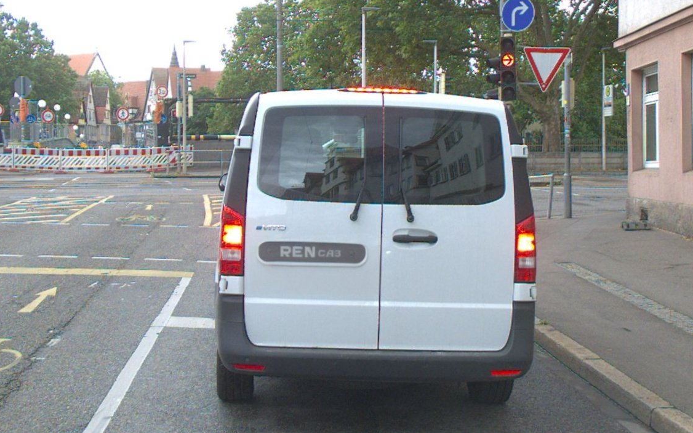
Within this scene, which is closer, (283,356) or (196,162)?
(283,356)

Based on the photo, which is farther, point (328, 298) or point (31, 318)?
point (31, 318)

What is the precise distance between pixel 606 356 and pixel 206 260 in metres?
7.27

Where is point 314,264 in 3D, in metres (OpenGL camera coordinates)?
(-0.18, -0.25, -5.43)

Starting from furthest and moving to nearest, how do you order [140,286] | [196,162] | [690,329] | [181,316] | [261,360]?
[196,162], [140,286], [181,316], [690,329], [261,360]

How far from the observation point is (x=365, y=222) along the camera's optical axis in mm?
5441

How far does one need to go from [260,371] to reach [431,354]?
3.11ft

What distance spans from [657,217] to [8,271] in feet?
37.1

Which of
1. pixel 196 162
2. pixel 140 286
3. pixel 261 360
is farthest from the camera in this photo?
pixel 196 162

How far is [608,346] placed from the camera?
771 centimetres

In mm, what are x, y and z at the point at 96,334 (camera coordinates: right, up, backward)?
(-2075, -934, -8253)

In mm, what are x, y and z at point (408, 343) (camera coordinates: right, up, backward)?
(339, -667, -5517)

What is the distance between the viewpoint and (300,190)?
548 centimetres

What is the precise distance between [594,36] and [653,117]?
3172cm

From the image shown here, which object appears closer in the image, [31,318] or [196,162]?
[31,318]

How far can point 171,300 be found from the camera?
33.1 ft

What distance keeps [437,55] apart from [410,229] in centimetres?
4432

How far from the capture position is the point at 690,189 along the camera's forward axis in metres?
16.1

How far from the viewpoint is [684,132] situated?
16274mm

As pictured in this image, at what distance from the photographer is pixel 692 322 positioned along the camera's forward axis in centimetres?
913

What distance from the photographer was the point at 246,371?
5.37 metres

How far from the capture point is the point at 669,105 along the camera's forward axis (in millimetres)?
16948

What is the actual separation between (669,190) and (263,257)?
1314cm
